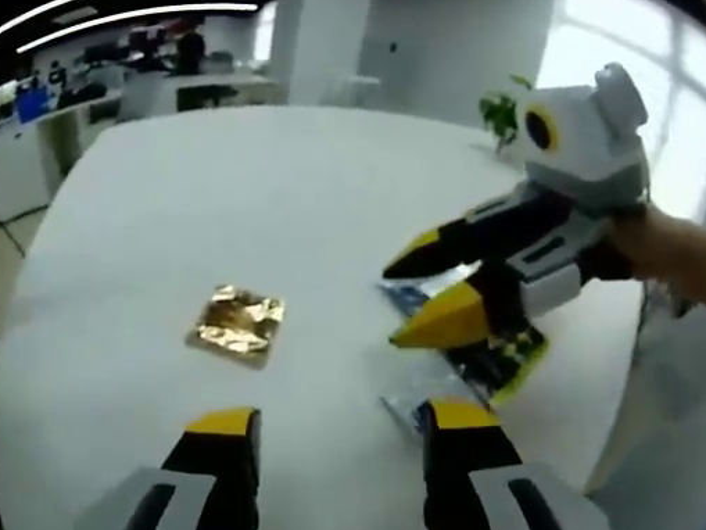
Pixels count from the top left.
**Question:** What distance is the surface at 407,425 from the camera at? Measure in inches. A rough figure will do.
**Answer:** 7 inches

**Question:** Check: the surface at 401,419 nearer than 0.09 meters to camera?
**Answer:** no

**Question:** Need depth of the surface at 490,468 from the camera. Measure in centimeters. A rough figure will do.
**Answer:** 6 centimeters

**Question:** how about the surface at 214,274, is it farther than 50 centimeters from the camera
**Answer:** no

